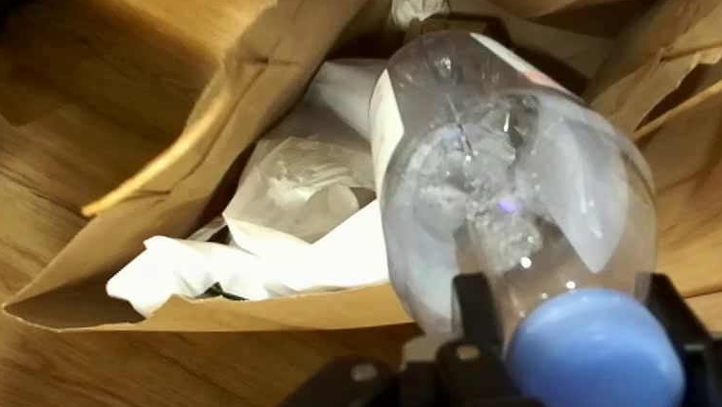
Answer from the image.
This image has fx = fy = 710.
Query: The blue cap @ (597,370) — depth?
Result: ~12.9 centimeters.
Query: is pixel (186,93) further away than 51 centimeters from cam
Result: Yes.
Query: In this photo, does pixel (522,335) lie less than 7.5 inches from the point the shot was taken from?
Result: Yes.
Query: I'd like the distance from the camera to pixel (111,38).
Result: ~87.0 centimeters.
